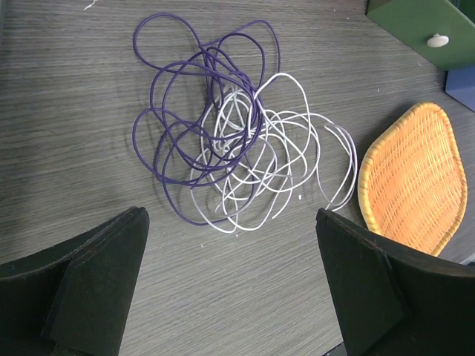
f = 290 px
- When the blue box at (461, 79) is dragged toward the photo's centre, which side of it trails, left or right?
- right
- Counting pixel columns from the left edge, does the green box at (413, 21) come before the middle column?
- no
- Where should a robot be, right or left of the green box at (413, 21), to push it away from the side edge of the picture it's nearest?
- right
